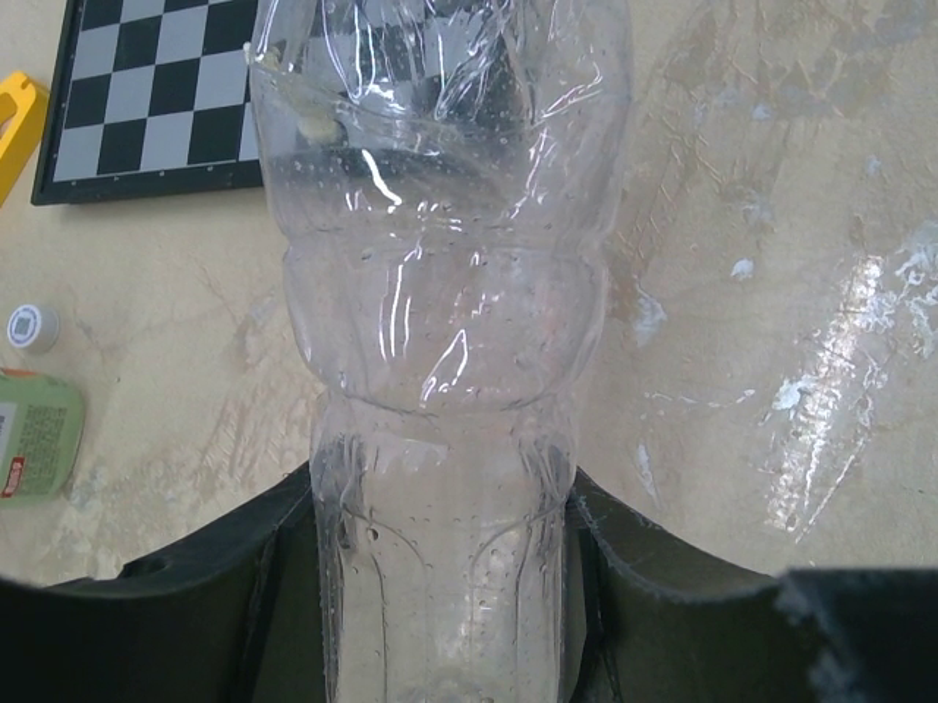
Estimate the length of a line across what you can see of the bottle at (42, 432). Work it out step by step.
Physical span ≈ 7.2 cm
Edge pixels: (42, 375), (42, 498)
Apparent span = 498 - 375 = 123 px
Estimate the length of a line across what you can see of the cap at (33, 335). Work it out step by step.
Physical span ≈ 3.0 cm
Edge pixels: (33, 305), (33, 352)
Apparent span = 352 - 305 = 47 px
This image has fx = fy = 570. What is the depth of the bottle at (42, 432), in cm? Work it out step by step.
Distance = focal length * physical span / apparent span = 570 * 7.2 / 123 = 33.4 cm
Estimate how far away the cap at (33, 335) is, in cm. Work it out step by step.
Distance = focal length * physical span / apparent span = 570 * 3.0 / 47 = 36.4 cm
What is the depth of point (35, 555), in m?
0.345
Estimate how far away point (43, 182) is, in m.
0.365
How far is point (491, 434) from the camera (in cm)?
8.3
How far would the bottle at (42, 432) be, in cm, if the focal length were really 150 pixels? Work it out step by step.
Distance = focal length * physical span / apparent span = 150 * 7.2 / 123 = 8.8 cm
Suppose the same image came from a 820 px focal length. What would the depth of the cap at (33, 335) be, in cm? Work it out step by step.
Distance = focal length * physical span / apparent span = 820 * 3.0 / 47 = 52.3 cm
